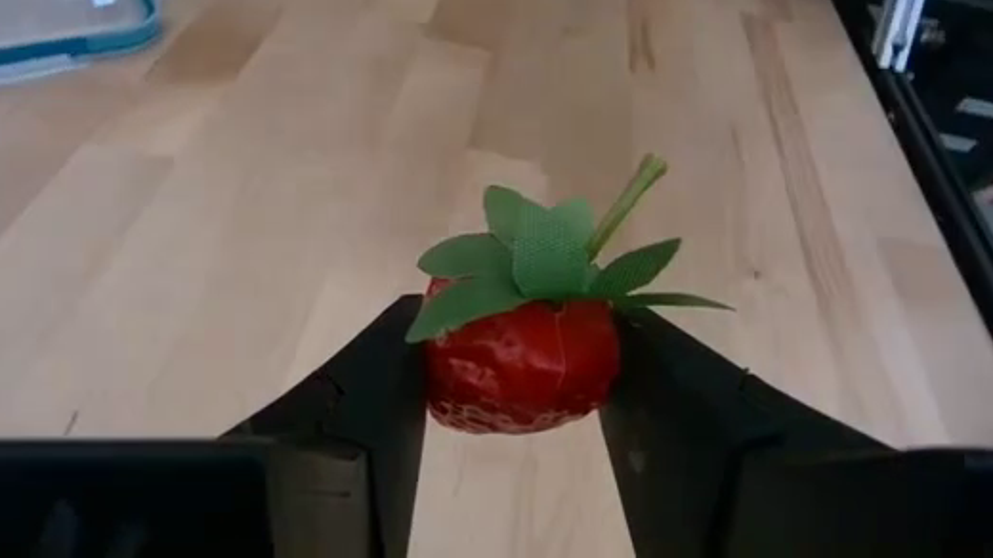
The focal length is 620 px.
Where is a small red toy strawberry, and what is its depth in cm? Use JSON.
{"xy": [514, 325], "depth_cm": 8.4}
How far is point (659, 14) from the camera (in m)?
0.479
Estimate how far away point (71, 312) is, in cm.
24.6
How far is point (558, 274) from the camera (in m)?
0.087
